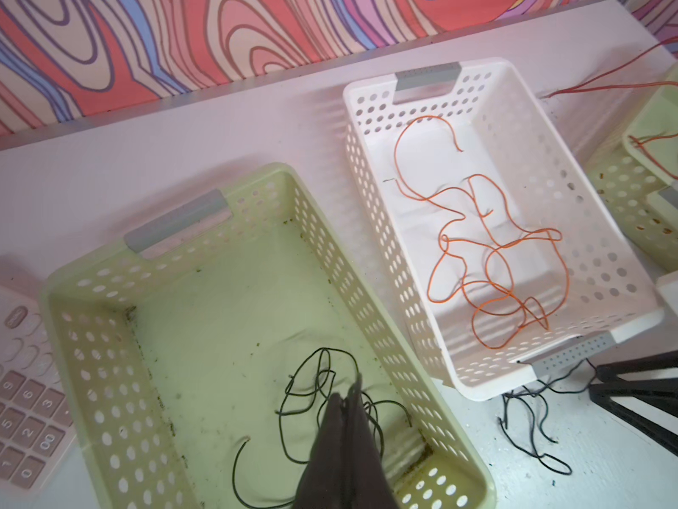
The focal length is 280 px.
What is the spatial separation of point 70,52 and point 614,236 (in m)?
0.59

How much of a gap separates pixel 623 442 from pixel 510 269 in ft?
0.61

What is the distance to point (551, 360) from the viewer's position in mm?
220

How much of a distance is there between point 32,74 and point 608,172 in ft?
2.19

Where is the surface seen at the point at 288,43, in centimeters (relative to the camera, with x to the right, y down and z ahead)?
(-7.1, -28.0, 40.0)

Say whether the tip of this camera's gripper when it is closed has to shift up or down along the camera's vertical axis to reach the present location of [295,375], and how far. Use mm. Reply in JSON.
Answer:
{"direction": "down", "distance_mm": 60}

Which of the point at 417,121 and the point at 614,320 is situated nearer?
the point at 614,320

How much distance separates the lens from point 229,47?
374mm

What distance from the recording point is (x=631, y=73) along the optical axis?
462mm

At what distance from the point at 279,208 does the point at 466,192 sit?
0.23 meters

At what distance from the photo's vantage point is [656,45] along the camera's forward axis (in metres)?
0.49

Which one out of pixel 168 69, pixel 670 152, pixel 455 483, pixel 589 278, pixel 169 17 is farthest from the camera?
pixel 670 152

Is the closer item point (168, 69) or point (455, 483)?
point (455, 483)

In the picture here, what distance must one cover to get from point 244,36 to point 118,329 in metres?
0.36

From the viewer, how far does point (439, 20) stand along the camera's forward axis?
46.4 centimetres

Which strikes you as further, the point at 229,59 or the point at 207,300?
the point at 229,59

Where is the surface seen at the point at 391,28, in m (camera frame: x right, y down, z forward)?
(0.084, -0.335, 0.444)

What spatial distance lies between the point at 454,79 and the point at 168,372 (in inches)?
16.43

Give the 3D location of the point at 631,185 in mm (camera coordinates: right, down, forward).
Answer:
(333, -74, 317)

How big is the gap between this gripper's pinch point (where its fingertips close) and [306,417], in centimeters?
19.7

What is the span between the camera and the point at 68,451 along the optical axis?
0.795ft

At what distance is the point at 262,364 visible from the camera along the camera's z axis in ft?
0.91

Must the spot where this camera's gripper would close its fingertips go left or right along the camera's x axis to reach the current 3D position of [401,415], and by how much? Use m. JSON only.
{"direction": "right", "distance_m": 0.059}

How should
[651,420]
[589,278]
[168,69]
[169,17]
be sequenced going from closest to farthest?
[651,420], [589,278], [169,17], [168,69]

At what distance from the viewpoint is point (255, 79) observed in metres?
0.42

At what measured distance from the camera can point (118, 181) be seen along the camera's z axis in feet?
1.09

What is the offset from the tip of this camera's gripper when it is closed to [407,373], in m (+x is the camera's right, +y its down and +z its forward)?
(0.056, 0.042, 0.138)
